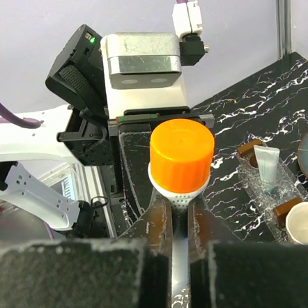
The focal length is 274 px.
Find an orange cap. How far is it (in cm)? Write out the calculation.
Pixel: (181, 154)
Opposite edges: (182, 119), (182, 192)
Size in the image = 192 − 119 = 73 px
True size ≈ 3.1 cm
Depth = focal length × true size ÷ size in the image = 274 × 3.1 ÷ 73 = 11.6 cm
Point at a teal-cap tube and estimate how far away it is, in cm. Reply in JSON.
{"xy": [266, 162], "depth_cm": 54.6}
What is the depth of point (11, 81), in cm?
67.0
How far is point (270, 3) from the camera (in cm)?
77.2
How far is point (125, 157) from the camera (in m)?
0.189
